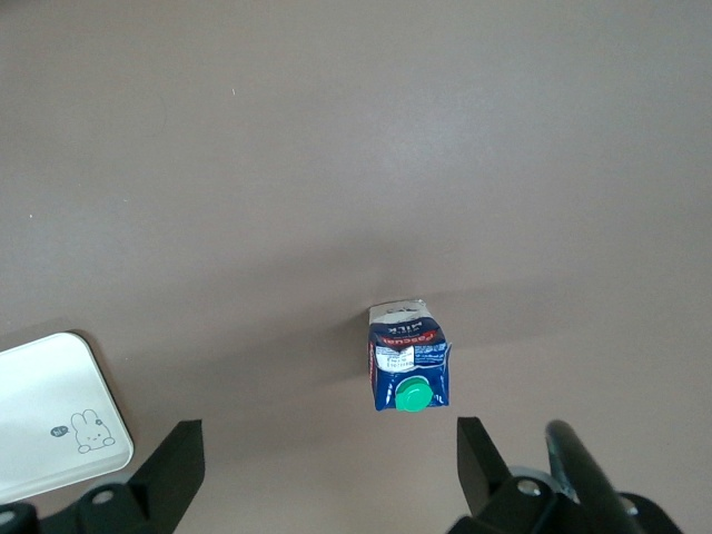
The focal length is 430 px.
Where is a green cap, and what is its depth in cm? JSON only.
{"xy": [414, 394], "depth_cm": 38.6}
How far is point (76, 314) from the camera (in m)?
0.600
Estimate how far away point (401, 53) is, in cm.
52.2
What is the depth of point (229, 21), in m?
0.522
